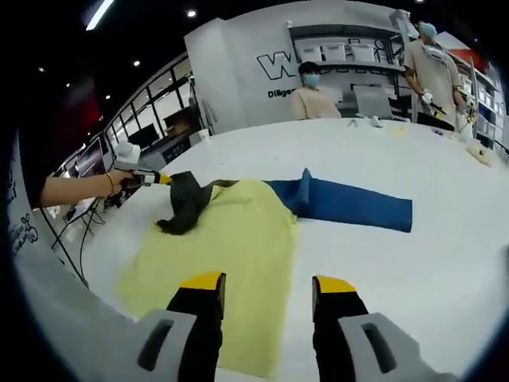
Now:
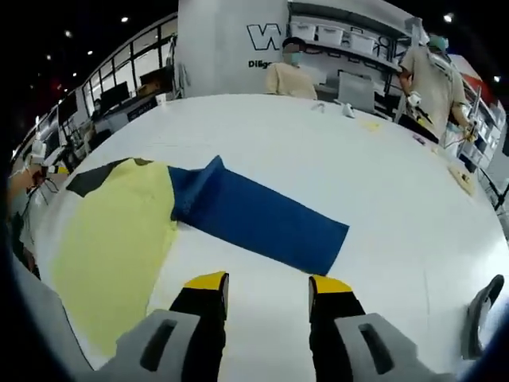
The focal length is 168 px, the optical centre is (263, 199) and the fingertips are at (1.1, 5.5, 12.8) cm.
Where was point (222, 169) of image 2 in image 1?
[311, 178]
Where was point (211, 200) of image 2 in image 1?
[315, 199]
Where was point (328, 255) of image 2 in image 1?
[407, 218]
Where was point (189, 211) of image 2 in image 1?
[307, 207]
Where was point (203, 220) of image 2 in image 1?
[316, 212]
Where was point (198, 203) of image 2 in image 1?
[310, 201]
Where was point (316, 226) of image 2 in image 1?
[391, 203]
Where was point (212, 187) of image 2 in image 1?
[312, 190]
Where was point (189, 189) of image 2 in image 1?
[299, 193]
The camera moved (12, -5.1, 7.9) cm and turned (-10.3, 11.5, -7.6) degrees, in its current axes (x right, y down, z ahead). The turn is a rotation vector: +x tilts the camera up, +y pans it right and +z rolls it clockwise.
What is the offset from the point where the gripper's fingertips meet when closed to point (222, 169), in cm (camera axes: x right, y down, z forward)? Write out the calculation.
In image 1: (311, 178)
Lens distortion: too large to triangulate
Depth by eye ~ 29.5 cm
Right of the camera ~ -7.4 cm
Down from the camera ~ -5.3 cm
Offset = (right, down, depth) - fingertips = (-7.4, -5.3, 29.5) - (1.1, 5.5, 12.8) = (-8.5, -10.8, 16.7) cm
Between the fingers? no
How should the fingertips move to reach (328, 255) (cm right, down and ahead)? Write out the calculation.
In image 1: (407, 218)
Lens distortion: too large to triangulate
Depth by eye ~ 19.1 cm
Right of the camera ~ 8.2 cm
Down from the camera ~ 7.1 cm
Offset = (right, down, depth) - fingertips = (8.2, 7.1, 19.1) - (1.1, 5.5, 12.8) = (7.1, 1.6, 6.3) cm
Between the fingers? no
